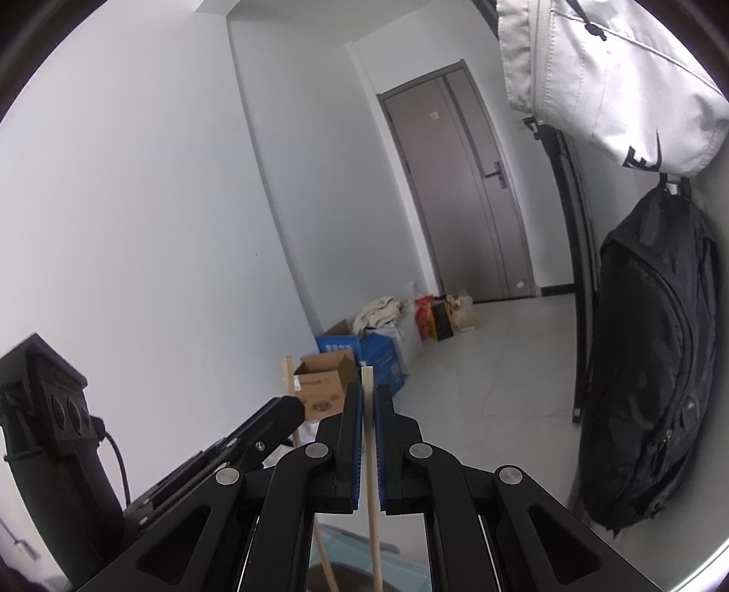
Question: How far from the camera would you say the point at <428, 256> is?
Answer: 2.47 meters

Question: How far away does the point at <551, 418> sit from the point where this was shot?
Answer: 0.84 meters

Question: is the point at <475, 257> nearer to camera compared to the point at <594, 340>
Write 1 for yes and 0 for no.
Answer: 0

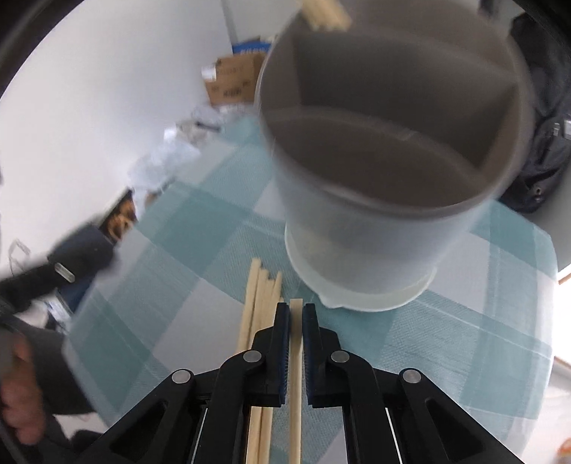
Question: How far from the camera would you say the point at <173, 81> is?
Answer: 0.78 meters

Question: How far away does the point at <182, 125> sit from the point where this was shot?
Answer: 0.93 meters

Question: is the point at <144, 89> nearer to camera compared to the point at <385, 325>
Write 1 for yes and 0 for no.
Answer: 0

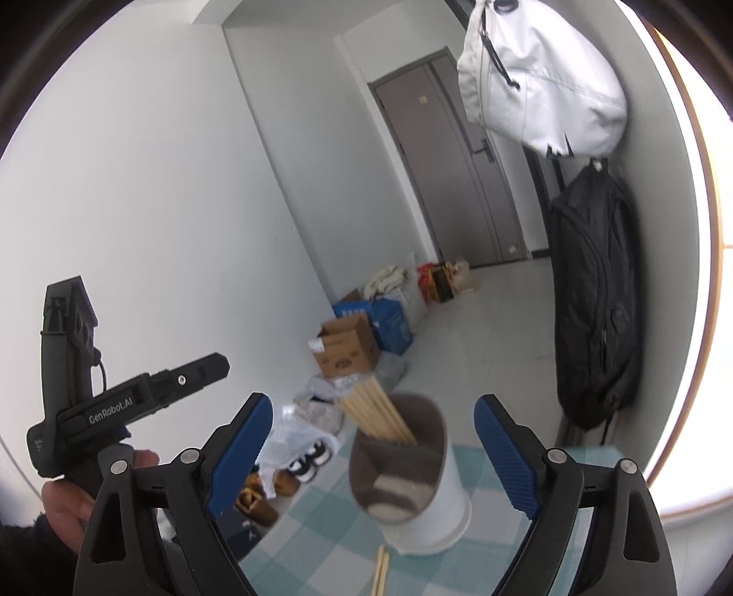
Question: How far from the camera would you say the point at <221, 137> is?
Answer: 1.00 meters

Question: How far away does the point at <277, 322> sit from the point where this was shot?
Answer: 1.25 meters

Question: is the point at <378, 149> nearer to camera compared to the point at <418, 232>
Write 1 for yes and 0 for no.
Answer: 1

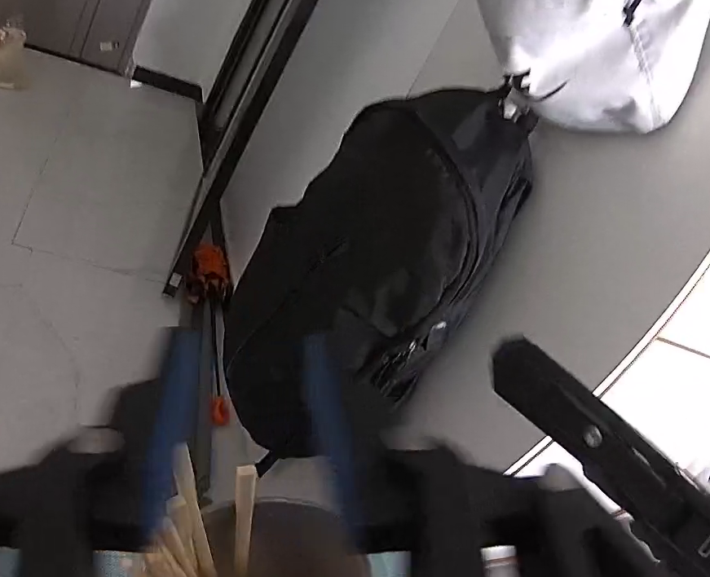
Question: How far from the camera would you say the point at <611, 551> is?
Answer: 0.07 meters

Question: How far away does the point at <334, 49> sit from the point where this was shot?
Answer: 1.01 meters

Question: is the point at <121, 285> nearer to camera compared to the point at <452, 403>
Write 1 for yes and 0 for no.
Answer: 0

